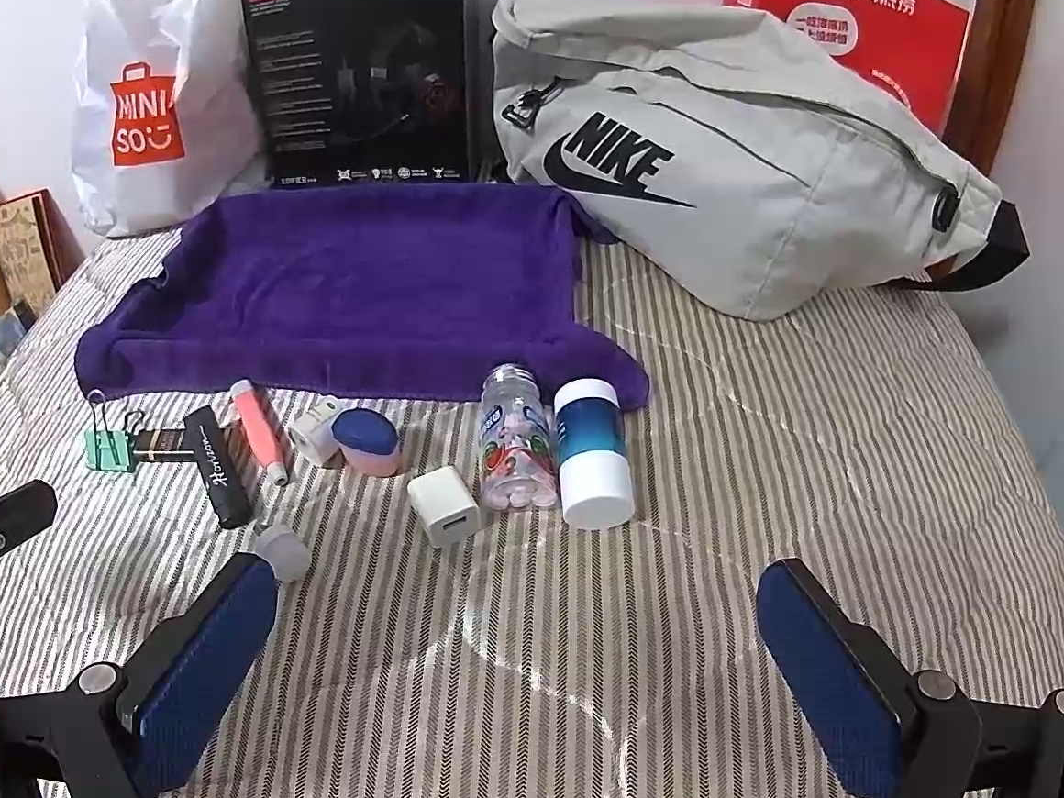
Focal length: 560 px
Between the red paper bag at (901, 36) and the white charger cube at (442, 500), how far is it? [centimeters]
55 centimetres.
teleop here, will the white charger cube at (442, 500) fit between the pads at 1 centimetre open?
Nope.
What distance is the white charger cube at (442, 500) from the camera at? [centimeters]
27 centimetres.
